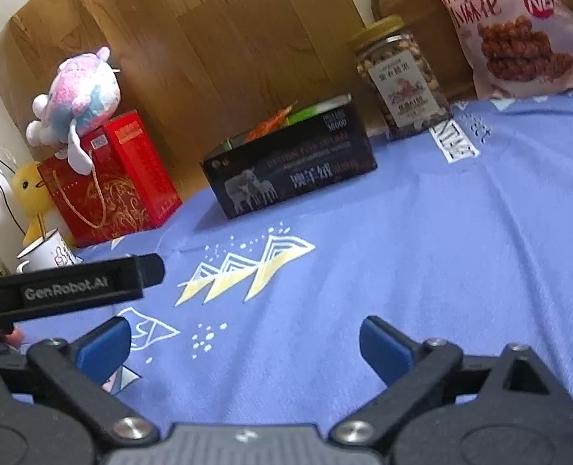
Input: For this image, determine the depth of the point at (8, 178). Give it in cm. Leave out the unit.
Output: 76.2
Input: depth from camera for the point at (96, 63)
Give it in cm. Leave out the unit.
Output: 52.7
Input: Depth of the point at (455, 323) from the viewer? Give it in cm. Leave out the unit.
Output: 18.7
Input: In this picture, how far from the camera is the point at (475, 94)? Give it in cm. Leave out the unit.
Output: 49.4
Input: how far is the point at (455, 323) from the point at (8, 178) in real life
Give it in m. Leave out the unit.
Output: 1.002
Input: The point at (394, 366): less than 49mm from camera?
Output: no
